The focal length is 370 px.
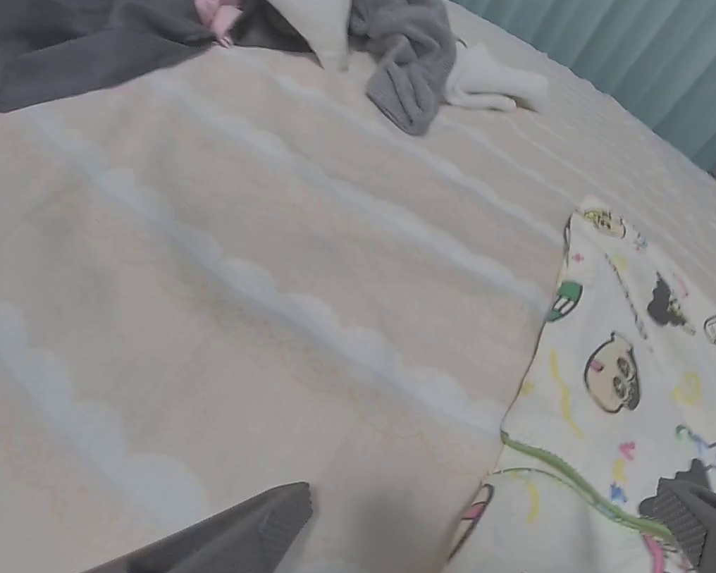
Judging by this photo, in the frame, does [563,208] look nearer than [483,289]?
No

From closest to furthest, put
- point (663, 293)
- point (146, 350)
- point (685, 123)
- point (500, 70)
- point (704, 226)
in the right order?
1. point (146, 350)
2. point (663, 293)
3. point (500, 70)
4. point (704, 226)
5. point (685, 123)

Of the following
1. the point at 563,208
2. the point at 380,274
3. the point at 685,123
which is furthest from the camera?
the point at 685,123

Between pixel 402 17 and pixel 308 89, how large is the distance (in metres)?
0.116

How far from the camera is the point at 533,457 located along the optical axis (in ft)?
0.388

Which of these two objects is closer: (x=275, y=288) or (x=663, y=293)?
(x=275, y=288)

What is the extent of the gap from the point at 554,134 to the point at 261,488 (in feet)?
1.462

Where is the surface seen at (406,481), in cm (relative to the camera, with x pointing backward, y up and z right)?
(-11.1, -6.4, 1.3)

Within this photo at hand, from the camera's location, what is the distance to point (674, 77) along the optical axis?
860 mm

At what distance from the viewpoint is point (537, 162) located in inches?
11.82

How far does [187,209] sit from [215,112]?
0.090m

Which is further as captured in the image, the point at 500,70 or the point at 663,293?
the point at 500,70

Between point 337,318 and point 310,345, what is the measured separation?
17 mm

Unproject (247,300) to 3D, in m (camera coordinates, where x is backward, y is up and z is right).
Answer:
(-0.143, -0.005, -0.042)

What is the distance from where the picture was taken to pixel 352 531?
99 millimetres

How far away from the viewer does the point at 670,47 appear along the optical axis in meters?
0.811

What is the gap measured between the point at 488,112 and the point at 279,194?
0.870ft

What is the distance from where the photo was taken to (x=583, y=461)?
0.381 ft

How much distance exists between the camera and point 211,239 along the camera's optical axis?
0.517ft

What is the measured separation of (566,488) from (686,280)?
230 millimetres

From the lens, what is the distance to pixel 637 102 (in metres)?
0.984

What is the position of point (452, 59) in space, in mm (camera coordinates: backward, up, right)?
(-288, 201, 70)

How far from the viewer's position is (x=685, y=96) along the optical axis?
87.2 centimetres
